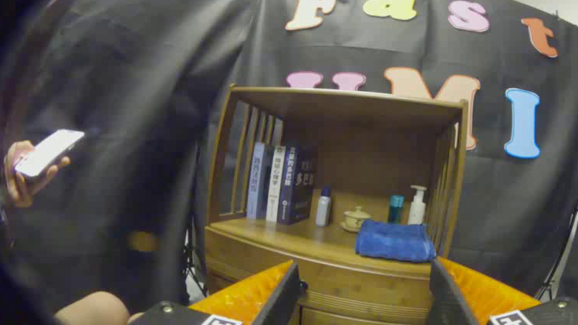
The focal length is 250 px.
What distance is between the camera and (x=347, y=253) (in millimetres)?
519

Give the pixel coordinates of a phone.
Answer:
[49, 152]

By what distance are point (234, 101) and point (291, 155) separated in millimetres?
245

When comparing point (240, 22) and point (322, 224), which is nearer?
point (322, 224)

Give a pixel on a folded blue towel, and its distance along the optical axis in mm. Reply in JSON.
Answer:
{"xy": [396, 241], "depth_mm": 482}

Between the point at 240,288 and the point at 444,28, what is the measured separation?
1.130 metres

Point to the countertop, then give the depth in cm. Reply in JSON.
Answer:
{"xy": [299, 235], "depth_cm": 63.6}

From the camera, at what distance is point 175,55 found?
0.794 m

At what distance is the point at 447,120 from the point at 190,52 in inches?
36.61

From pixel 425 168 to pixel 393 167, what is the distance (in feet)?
0.348

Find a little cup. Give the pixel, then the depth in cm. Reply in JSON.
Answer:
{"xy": [356, 218], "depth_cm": 69.5}

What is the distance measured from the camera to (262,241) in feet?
1.836

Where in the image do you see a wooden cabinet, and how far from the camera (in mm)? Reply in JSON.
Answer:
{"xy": [338, 313], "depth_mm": 453}

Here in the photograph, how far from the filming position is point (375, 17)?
2.807 ft

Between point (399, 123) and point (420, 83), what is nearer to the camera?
point (399, 123)

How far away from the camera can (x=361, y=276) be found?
438 mm

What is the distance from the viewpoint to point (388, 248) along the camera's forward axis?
469 mm

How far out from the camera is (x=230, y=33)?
3.237 feet

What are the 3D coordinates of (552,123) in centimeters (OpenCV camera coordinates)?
(96.4, -19.4, 55.0)

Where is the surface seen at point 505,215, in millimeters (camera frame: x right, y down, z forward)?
(741, 221, 624)

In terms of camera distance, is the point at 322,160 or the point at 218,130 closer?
the point at 218,130

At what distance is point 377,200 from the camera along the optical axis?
790mm
